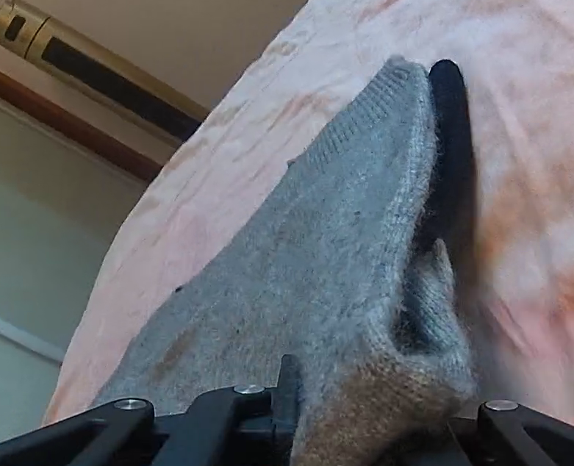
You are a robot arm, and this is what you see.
the surface at (112, 17) camera range (cm):
137.5
farther item, the surface at (456, 266) vs the surface at (207, 180):
surface at (207, 180)
real distance the surface at (207, 180) to the surface at (112, 17) (cm):
102.8
the surface at (111, 60) camera range (cm):
129.8
measured depth of the surface at (223, 173) (cm):
55.3
measured distance the surface at (148, 39) to the surface at (223, 173) (cm):
103.7
